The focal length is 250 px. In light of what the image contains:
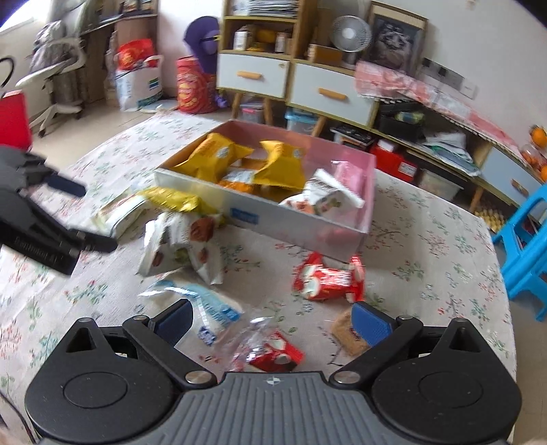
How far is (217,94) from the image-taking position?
1.211m

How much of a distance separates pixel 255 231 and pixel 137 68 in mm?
1576

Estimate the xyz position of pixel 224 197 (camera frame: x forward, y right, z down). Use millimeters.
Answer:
(258, -52, -46)

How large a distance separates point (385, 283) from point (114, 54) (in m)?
1.953

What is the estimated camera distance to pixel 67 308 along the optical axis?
181mm

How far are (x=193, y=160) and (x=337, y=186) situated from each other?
175 millimetres

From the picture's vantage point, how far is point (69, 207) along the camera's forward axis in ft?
0.897

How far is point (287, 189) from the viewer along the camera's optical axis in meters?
0.327

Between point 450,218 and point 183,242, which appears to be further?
point 450,218

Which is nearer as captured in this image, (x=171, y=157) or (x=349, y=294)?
(x=349, y=294)

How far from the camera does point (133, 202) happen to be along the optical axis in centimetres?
27.0

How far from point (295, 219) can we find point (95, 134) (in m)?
1.539

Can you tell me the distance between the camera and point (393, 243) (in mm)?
297

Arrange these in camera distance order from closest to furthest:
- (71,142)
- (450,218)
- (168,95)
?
(450,218) < (71,142) < (168,95)

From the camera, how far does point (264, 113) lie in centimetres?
115.4

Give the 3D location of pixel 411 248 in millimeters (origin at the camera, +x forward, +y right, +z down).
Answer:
(296, 177, 8)

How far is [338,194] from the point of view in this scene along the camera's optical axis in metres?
0.266
